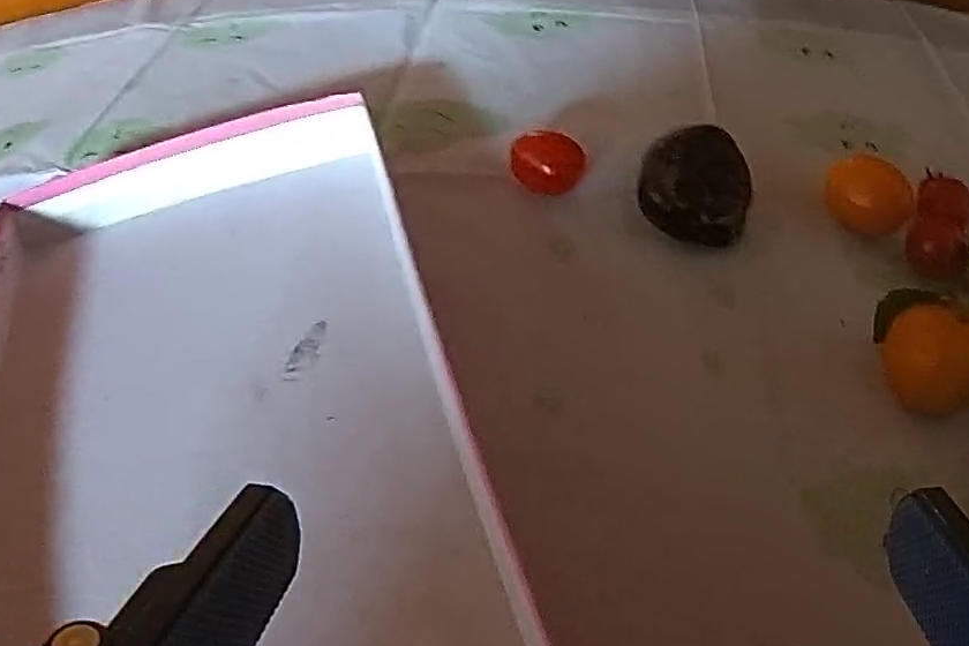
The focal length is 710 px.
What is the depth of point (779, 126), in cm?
35.4
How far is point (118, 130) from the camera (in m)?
0.328
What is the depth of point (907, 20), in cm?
46.7
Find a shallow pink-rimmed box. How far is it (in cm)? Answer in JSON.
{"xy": [196, 316], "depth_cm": 24.1}
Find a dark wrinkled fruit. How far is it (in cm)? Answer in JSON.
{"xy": [697, 177], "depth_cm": 27.7}
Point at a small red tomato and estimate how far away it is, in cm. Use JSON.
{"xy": [542, 160], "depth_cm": 28.9}
